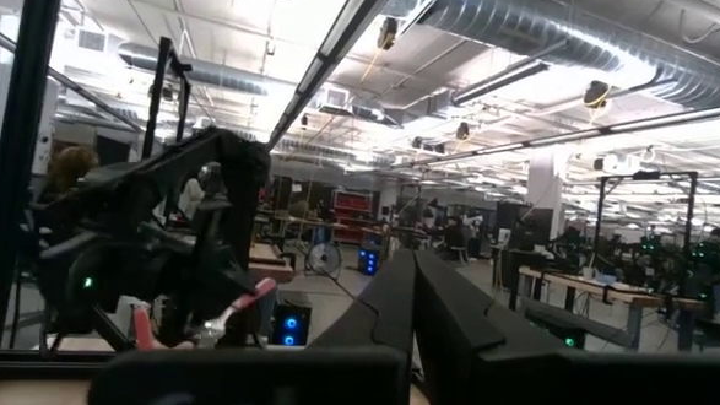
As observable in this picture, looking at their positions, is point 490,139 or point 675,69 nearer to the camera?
point 675,69

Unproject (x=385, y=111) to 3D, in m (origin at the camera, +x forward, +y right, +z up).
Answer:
(4.561, 0.301, 1.063)

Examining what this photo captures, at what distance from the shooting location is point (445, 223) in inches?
186.45

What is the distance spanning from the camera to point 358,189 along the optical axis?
464.0 centimetres

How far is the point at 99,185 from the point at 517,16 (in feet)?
8.001

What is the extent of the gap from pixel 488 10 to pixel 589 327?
198.9cm

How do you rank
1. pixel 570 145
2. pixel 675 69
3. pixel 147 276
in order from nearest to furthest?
pixel 147 276
pixel 675 69
pixel 570 145

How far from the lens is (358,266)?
14.472 feet

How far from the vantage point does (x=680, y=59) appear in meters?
2.631

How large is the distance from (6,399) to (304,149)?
4.118m

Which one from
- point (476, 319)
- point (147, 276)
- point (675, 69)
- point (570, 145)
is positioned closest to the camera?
point (476, 319)

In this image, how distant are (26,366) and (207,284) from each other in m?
0.332

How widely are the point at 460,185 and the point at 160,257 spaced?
15.261 feet

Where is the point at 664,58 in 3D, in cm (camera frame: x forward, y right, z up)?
(258.5, 207.3, 98.2)

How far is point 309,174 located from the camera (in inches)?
178.68

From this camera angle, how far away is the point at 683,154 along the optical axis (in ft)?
13.575

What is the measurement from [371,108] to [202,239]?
4.156 meters

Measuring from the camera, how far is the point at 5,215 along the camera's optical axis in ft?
1.869

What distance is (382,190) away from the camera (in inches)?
184.84

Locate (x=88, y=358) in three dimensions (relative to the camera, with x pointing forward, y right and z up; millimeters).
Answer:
(624, -425, -246)

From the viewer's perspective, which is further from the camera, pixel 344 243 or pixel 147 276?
pixel 344 243

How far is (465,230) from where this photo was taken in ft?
15.522
